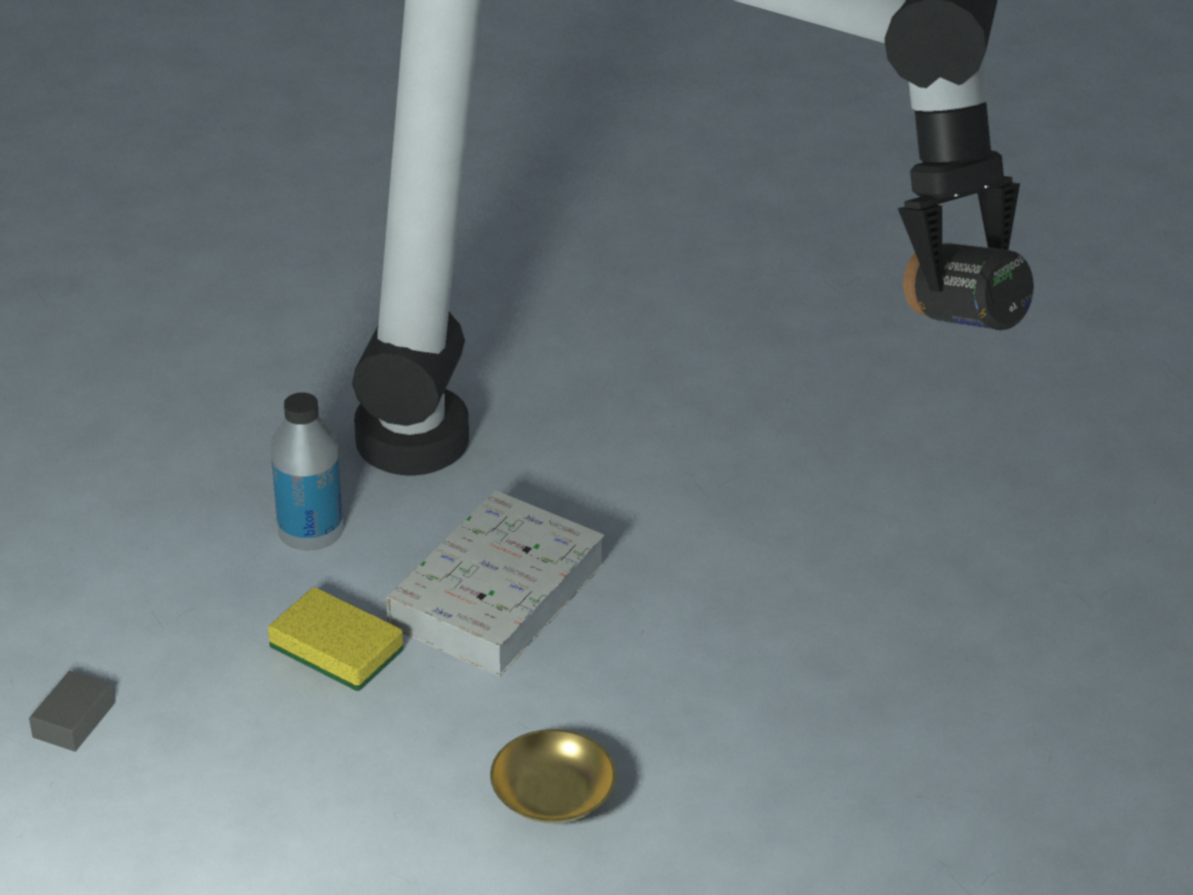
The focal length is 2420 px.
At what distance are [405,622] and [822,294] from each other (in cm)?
65.6

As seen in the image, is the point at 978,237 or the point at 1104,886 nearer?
the point at 1104,886

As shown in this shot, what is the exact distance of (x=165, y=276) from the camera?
8.271ft

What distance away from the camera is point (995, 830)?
1934 millimetres

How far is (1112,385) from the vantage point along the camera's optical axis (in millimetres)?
2398

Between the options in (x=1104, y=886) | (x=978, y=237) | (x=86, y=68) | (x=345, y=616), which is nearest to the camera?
(x=1104, y=886)

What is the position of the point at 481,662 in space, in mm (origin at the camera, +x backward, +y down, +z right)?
(-2070, 184, -98)

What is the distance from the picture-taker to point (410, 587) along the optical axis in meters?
2.10

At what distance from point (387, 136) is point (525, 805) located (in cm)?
104.3

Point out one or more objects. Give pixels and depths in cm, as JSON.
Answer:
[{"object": "bottle", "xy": [306, 476], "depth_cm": 213.3}, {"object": "jar", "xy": [973, 287], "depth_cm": 200.0}]

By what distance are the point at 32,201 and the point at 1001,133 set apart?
1091mm

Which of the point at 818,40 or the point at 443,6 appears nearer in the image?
the point at 443,6

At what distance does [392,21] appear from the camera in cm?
295.4

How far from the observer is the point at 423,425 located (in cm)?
226.2

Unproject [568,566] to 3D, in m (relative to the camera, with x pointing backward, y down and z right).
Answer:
(-2.122, 0.104, -0.025)

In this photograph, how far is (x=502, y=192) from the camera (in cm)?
265.7

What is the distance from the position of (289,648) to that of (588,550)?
277mm

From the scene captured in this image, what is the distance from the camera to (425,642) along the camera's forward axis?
2.09m
